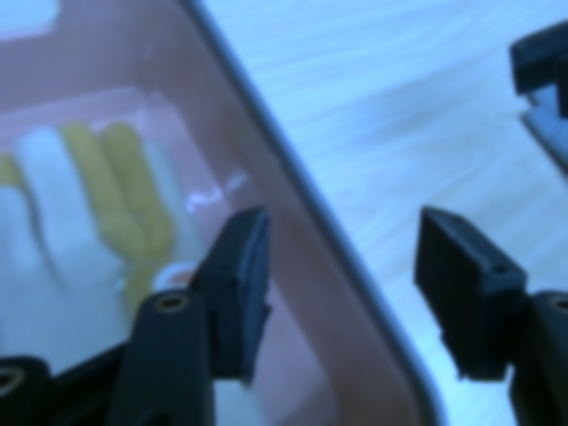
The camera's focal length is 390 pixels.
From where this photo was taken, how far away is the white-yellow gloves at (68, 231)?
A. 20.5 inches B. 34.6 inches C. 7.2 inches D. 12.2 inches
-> C
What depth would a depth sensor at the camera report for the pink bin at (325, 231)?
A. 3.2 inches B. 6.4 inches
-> B
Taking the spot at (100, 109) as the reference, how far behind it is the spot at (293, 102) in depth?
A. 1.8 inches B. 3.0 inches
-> A
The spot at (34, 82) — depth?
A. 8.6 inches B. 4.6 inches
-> A
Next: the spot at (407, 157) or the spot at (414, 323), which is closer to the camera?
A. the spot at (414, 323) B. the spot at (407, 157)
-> A
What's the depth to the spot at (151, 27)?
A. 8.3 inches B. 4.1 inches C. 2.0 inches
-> A
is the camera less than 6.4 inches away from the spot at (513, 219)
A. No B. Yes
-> A
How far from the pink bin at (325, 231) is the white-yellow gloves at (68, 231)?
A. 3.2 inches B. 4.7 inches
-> B
